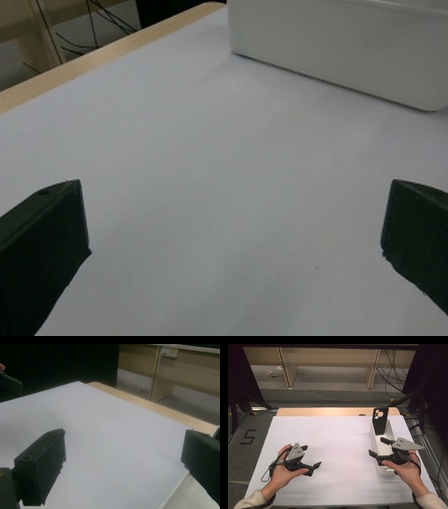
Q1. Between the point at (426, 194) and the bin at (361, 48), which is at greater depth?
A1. the bin at (361, 48)

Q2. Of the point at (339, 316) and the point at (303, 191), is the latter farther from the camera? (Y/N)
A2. Y

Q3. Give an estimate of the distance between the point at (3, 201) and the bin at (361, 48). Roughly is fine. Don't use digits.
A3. thirty-six centimetres

